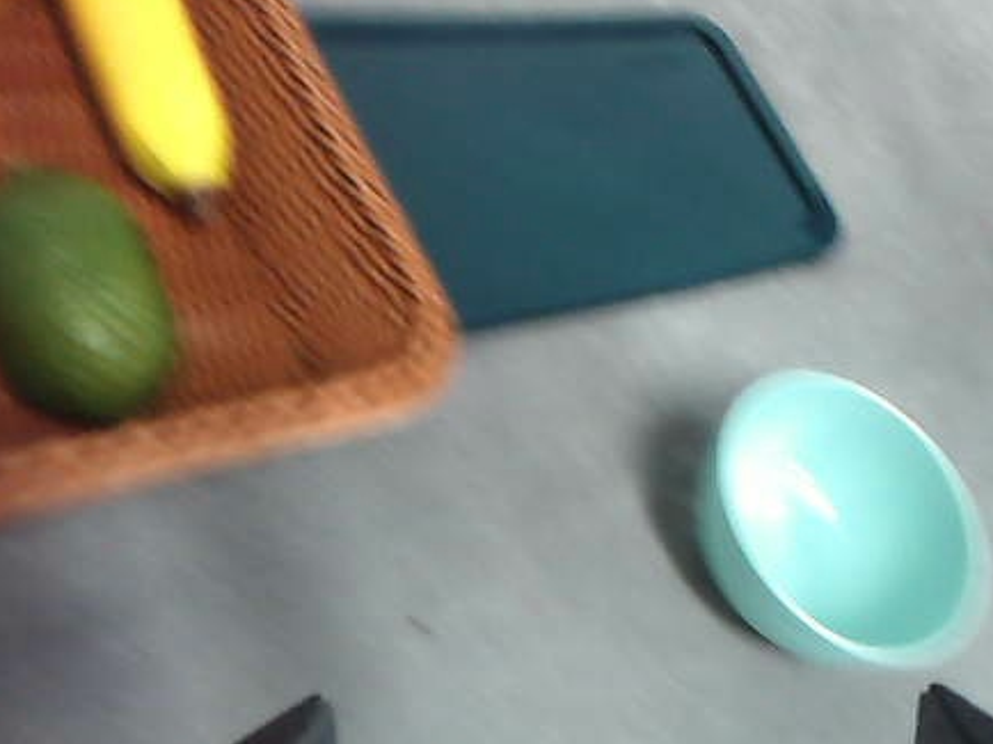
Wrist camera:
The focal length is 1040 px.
Which is nearer the gripper: the avocado at [72, 298], or the bowl at [845, 543]?
A. the avocado
B. the bowl
Answer: A
Is the brown wicker basket at [316, 319] left or right of the gripper, and by how much?
A. right by 115 millimetres
B. left by 115 millimetres
Answer: B
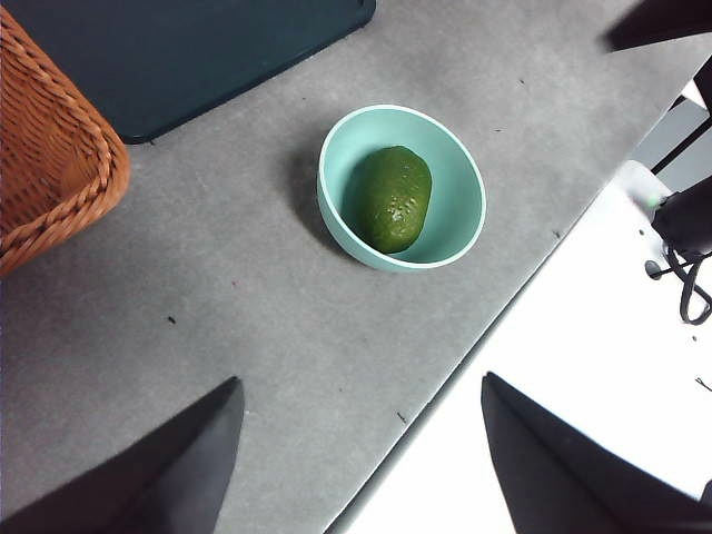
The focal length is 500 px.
Is the bowl at [369, 128] left or right of the gripper, and by how much?
Answer: right by 3 millimetres
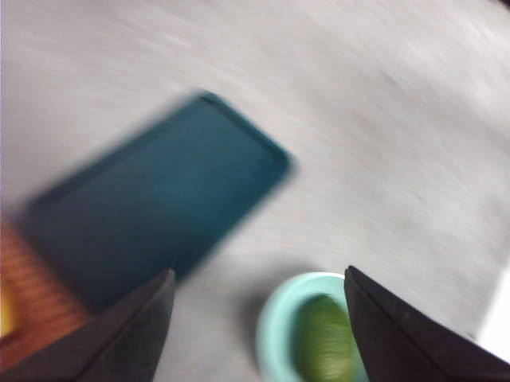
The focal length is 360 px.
Is the bowl at [276, 318] left or right of the gripper, and by how much?
Answer: right by 14 millimetres
